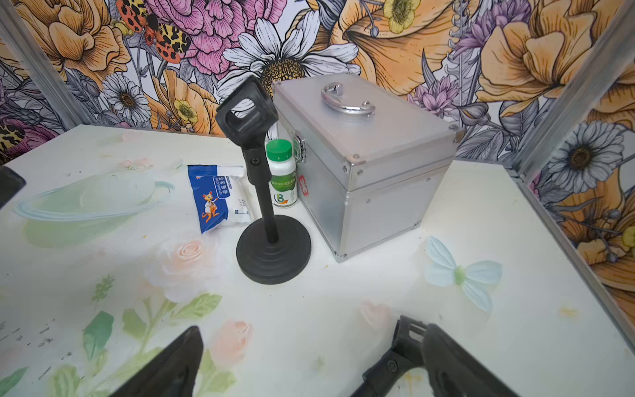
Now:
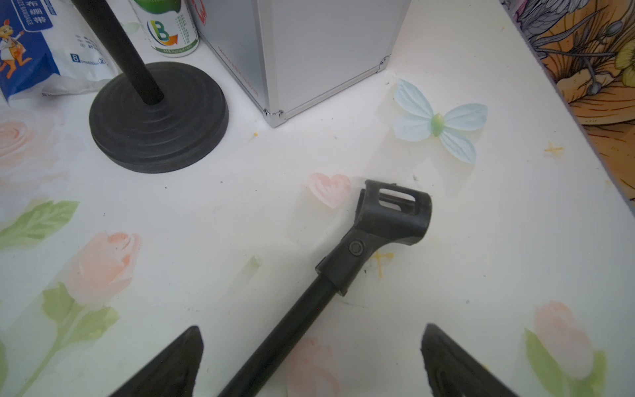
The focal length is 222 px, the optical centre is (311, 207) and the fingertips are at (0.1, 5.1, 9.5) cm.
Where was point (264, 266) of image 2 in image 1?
[327, 365]
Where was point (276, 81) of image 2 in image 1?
[347, 238]
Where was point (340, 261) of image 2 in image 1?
[380, 373]
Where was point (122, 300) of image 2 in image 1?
[239, 369]
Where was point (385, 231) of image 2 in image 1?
[413, 357]
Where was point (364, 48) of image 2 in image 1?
[403, 216]
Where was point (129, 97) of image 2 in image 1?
[260, 237]
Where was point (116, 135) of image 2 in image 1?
[252, 260]
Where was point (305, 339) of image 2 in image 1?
out of view
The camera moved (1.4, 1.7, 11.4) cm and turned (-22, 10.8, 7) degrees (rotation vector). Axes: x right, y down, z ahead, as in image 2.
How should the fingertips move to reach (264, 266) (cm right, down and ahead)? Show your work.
In image 1: (327, 365)
Lens distortion: small, but non-square pixels can throw off triangulation
Depth ≈ 15.7 cm
Right of the camera ≈ -3.3 cm
Down from the camera ≈ 3.9 cm
From the fingertips = (right, down, depth) - fingertips = (-3.3, 3.9, 15.7) - (0.1, 5.1, 9.5) = (-3.4, -1.2, 6.2) cm
If I closed now, would that point be between the fingertips? no
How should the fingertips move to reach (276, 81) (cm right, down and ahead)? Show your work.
In image 1: (347, 238)
Lens distortion: small, but non-square pixels can throw off triangulation
Depth ≈ 17.6 cm
Right of the camera ≈ -2.8 cm
Down from the camera ≈ -9.3 cm
From the fingertips = (right, down, depth) - fingertips = (-2.8, -9.3, 17.6) - (0.1, 5.1, 9.5) = (-2.9, -14.4, 8.1) cm
If I closed now, would that point be between the fingertips? no
